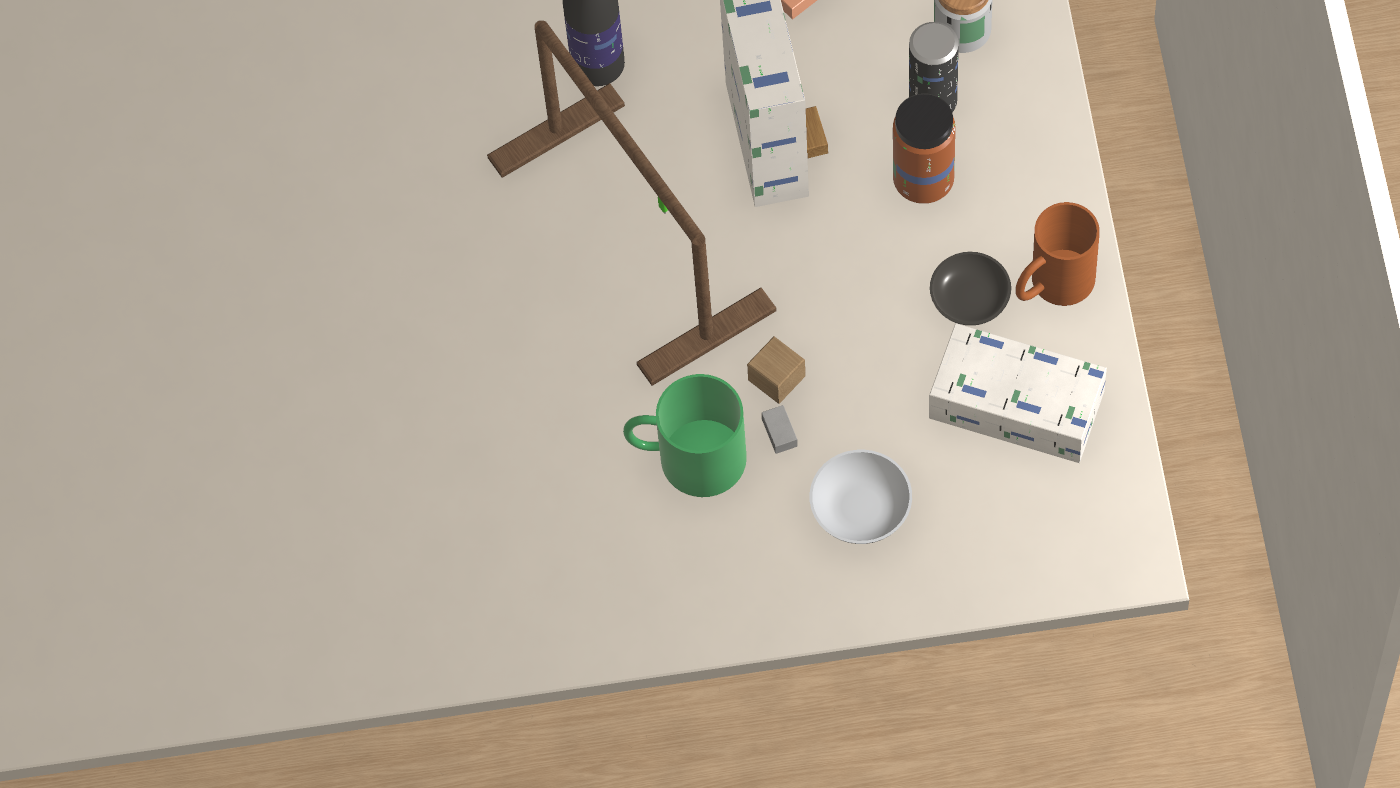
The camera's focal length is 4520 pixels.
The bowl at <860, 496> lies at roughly 477 centimetres from the camera.
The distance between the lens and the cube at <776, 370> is 479 centimetres.
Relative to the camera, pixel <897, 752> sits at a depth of 557 centimetres.
